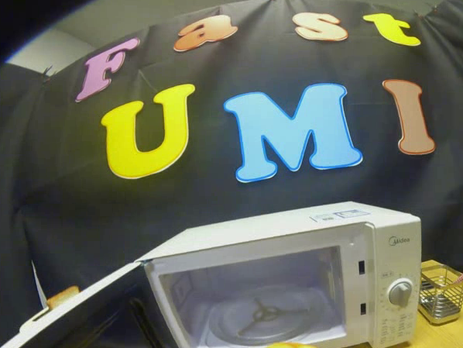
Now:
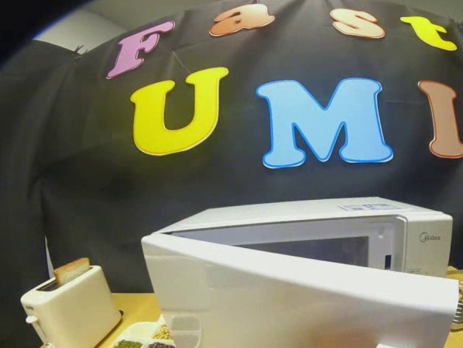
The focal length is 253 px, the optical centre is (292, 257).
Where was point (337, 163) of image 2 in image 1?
[309, 171]
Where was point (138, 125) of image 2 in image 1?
[112, 149]
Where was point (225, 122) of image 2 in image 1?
[196, 139]
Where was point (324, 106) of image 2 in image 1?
[291, 115]
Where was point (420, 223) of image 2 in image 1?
[387, 228]
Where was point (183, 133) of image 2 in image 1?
[155, 154]
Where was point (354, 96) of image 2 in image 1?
[320, 102]
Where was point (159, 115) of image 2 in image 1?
[130, 137]
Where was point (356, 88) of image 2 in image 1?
[321, 94]
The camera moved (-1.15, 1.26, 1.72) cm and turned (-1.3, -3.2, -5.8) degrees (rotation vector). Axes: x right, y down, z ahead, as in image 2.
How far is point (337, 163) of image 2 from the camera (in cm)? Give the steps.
Same point in image 1: (309, 171)
Lens distortion: too large to triangulate
Depth by eye: about 60.6 cm
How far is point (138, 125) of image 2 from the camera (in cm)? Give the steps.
Same point in image 1: (112, 149)
Lens distortion: too large to triangulate
Depth by eye: about 54.1 cm
